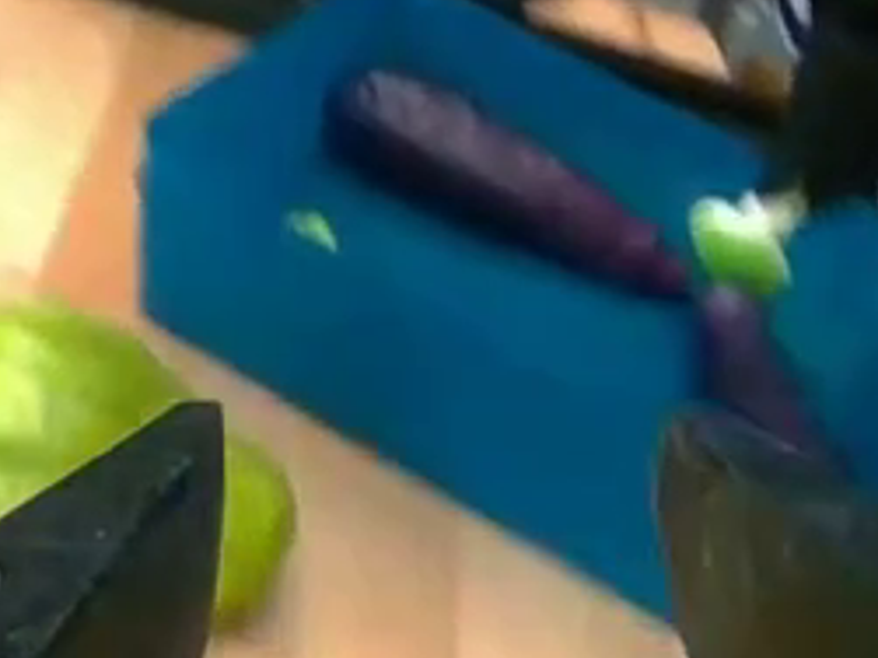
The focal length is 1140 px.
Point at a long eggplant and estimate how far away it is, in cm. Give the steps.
Position in the image: (411, 134)
Edges: (335, 94), (686, 283)
Size in pixels = √((686 - 335)² + (283 - 94)²) = 399 px
Physical size ≈ 16.3 cm
Distance = focal length · physical size / size in pixels = 1140 · 16.3 / 399 = 46.6 cm
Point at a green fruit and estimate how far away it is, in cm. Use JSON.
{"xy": [36, 383], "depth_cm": 26.1}
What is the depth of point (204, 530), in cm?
9.3
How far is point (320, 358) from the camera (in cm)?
34.4
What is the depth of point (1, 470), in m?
0.251
